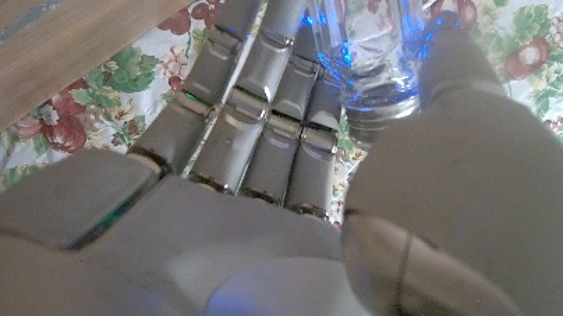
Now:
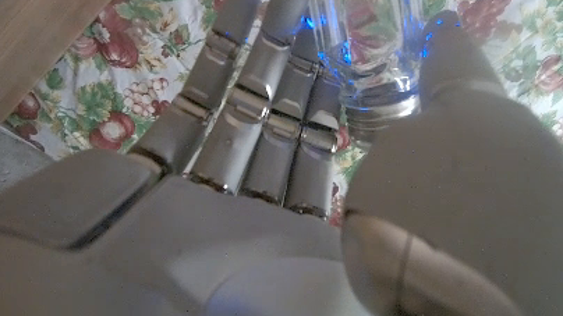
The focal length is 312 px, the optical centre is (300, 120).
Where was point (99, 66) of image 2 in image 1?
[38, 148]
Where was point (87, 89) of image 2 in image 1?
[17, 172]
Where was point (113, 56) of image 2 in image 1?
[57, 139]
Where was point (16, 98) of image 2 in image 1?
out of view
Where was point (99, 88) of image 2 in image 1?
[32, 171]
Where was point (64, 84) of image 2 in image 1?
out of view
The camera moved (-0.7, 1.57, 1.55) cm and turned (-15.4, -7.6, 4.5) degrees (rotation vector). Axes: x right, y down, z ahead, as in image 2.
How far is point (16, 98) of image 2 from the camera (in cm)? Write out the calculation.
In image 1: out of view, so can't triangulate
Depth ≈ 51.3 cm
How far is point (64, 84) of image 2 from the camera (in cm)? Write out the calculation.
In image 1: out of view, so can't triangulate
Depth ≈ 55.8 cm
